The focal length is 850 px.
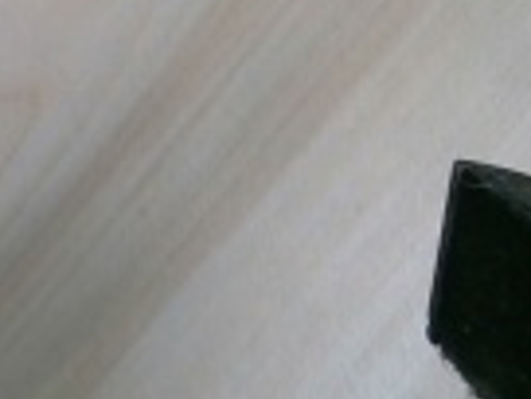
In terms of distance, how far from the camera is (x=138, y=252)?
169 millimetres

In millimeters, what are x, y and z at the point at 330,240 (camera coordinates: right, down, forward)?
(12, 8, 182)

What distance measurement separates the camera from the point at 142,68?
6.88 inches

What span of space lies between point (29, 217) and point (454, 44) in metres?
0.10

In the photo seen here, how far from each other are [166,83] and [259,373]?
0.06 m

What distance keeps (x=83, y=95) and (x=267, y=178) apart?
4.1cm

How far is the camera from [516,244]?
9.1 centimetres

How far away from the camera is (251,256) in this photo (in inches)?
6.94

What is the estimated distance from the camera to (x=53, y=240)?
0.16m

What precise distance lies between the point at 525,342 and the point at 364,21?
0.11 m

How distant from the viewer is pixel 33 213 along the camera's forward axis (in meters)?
0.16

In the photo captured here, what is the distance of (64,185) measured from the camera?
166 mm

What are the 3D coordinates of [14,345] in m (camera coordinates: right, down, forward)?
(-0.049, 0.029, 0.159)

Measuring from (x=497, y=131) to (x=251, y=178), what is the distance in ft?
0.18

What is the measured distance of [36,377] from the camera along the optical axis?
0.16 meters

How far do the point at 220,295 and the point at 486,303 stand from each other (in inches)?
3.29

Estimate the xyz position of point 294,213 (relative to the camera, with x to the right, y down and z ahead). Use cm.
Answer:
(0.5, 0.3, 18.0)

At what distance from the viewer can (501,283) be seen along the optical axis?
94mm
